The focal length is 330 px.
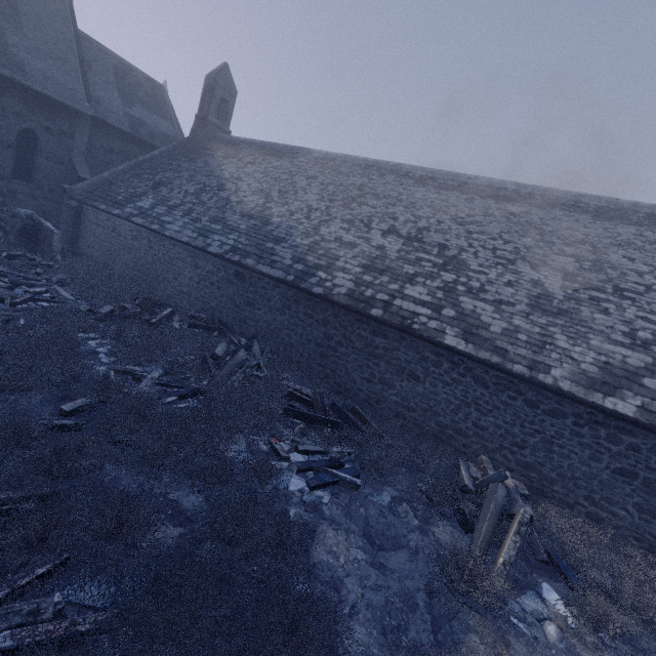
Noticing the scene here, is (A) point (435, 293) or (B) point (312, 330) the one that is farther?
(B) point (312, 330)

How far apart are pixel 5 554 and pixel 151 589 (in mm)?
1522

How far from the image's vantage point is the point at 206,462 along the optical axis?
17.2ft

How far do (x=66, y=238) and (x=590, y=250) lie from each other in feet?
75.3

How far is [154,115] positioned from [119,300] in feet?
57.5

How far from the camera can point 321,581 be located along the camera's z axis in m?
4.30

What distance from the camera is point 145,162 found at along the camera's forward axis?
1891 cm

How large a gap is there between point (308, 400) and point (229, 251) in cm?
674

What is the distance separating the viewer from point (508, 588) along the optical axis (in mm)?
4789

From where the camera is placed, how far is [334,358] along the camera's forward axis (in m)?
10.1

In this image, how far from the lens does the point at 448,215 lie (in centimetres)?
1236

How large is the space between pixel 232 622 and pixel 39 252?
16.5m

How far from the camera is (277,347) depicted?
36.5ft

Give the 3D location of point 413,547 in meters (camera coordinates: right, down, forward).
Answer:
(1.39, 3.56, 5.31)

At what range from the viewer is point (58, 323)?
8.15m

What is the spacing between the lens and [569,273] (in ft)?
31.9

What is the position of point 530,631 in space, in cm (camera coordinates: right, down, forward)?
(279, 418, 452)

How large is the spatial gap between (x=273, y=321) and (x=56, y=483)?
24.8ft

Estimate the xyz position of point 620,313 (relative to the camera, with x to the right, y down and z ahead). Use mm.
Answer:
(7549, -383, 8461)

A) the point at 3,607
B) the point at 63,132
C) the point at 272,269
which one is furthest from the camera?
the point at 63,132

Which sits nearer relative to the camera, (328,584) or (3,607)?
(3,607)

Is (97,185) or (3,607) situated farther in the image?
(97,185)

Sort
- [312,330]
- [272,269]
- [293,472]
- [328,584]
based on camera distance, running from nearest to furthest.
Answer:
[328,584], [293,472], [312,330], [272,269]
